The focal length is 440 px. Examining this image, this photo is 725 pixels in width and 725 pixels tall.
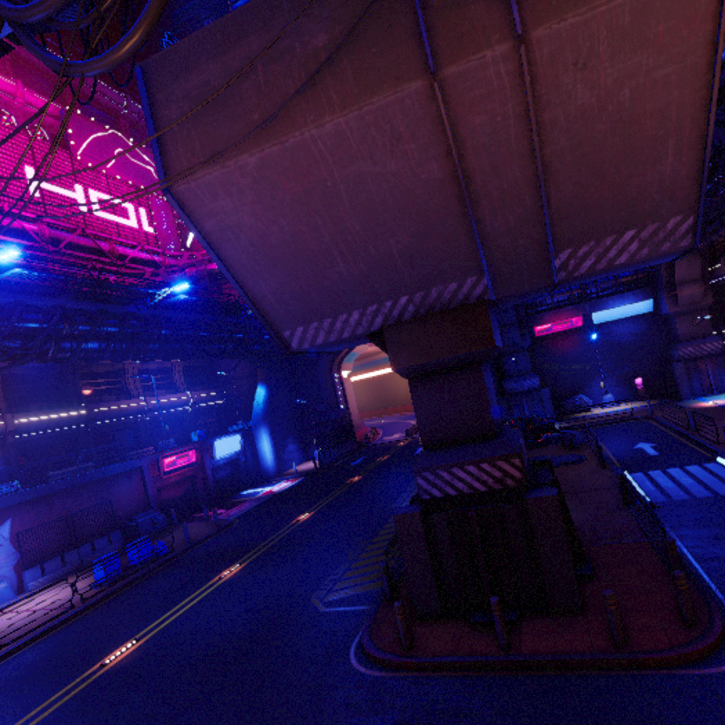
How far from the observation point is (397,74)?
777cm

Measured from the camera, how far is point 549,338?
1471 inches

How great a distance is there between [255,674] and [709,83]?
1510 cm

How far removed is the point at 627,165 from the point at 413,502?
9.34 m

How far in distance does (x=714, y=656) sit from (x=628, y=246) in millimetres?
8071

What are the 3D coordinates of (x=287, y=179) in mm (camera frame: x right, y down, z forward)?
(-1471, -3637, 9096)

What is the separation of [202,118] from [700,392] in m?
35.5

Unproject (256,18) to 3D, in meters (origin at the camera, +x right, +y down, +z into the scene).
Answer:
(-1.95, -6.44, 8.72)

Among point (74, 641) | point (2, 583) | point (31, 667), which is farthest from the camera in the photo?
point (2, 583)

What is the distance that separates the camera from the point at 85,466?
25909 millimetres

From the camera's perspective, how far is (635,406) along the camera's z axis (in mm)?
32686

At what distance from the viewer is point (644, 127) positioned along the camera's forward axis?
25.1ft

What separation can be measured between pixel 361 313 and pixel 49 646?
1549 centimetres

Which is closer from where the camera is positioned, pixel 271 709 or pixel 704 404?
pixel 271 709

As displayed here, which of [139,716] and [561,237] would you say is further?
[139,716]

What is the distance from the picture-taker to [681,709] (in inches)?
261

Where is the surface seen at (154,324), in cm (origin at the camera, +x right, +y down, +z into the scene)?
(-1103, -197, 2456)

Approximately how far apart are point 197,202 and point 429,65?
5.32 m

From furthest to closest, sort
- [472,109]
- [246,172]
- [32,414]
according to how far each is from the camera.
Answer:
[32,414] → [246,172] → [472,109]

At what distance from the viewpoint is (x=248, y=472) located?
38.7 meters

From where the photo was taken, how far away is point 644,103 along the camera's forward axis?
740 cm

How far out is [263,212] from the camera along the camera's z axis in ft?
31.7

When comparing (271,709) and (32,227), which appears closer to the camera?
(271,709)
